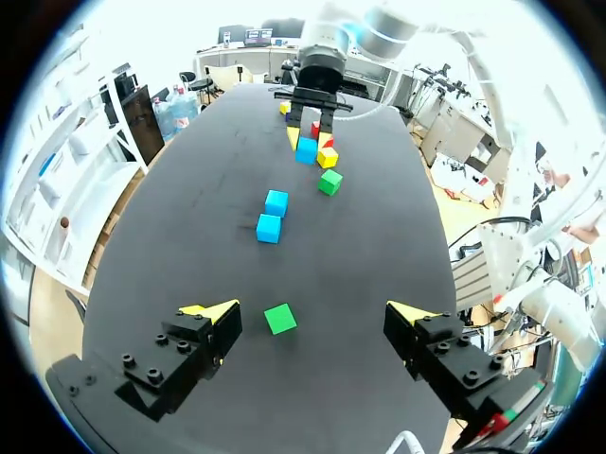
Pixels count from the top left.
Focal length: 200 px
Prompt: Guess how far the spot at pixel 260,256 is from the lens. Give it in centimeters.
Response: 28.5 centimeters

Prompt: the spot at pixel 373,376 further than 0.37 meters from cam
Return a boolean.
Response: False

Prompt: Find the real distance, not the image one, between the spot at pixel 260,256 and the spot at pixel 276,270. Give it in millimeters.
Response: 32 millimeters

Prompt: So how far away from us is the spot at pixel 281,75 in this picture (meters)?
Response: 2.001 meters

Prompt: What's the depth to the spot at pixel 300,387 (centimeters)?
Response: 19.9 centimeters

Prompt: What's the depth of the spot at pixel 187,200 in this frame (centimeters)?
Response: 31.5 centimeters

